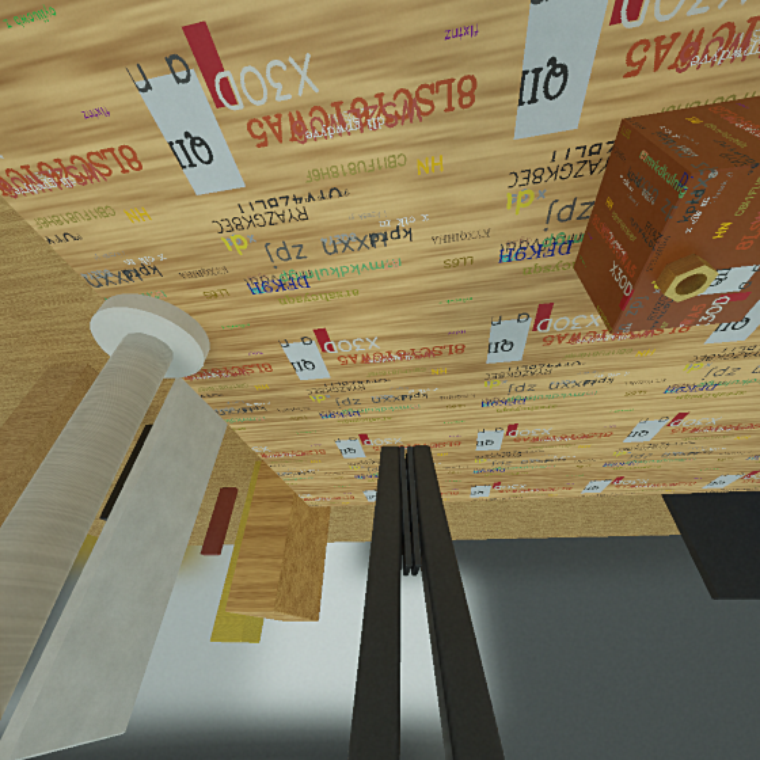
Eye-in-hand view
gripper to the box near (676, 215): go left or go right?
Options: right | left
right
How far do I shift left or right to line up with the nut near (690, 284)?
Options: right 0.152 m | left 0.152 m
right 0.152 m
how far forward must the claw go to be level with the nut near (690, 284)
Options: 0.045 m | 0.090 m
0.090 m
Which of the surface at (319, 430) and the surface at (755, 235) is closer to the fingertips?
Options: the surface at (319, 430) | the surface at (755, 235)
the surface at (755, 235)
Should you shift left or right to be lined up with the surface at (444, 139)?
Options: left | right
right
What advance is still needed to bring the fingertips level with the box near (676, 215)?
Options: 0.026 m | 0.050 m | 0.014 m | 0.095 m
0.095 m
